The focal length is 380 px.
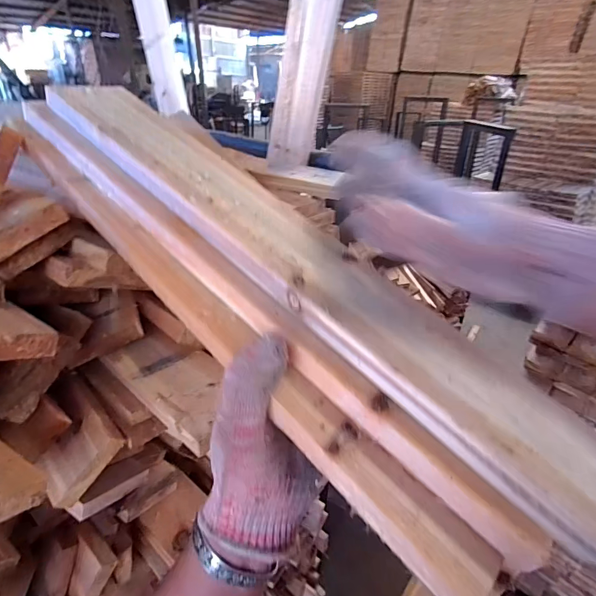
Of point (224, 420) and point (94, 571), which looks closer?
point (224, 420)

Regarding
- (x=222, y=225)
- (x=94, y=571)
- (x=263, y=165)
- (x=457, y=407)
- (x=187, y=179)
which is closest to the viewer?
(x=457, y=407)

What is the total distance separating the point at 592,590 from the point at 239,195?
1194mm

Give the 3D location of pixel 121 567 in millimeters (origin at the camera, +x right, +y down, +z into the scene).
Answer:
(-204, 311, 430)

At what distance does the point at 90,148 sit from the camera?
12.22 inches

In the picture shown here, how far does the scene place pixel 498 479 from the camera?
0.19 meters

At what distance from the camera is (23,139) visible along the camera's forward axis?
335 mm

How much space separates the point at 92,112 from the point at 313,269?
9.50 inches

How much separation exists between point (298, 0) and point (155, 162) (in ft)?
1.23

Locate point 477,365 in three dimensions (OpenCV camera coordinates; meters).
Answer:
(0.108, 0.041, 0.228)

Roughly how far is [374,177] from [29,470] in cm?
30.0

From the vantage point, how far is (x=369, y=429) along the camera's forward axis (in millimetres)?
209

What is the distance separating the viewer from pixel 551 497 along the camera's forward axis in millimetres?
175

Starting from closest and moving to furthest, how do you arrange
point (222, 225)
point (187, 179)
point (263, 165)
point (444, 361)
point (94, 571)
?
point (444, 361)
point (222, 225)
point (187, 179)
point (94, 571)
point (263, 165)

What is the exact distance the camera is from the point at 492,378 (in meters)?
0.22

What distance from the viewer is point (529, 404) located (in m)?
0.22

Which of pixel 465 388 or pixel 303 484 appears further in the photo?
pixel 303 484

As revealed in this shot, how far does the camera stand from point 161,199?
0.28m

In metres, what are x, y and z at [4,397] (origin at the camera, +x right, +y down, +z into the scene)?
(-0.221, 0.076, 0.284)

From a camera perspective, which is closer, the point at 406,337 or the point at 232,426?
the point at 232,426

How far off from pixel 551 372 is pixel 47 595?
2.803 ft

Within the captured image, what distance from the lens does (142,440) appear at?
34.7 centimetres

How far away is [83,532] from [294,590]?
897 millimetres
